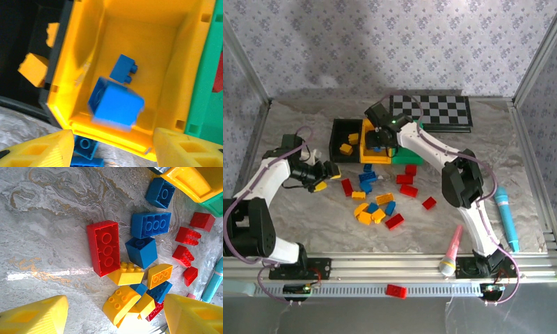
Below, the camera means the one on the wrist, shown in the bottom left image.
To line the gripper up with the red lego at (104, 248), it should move 12 millimetres left and 5 millimetres up.
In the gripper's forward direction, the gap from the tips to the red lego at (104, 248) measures 79 millimetres.
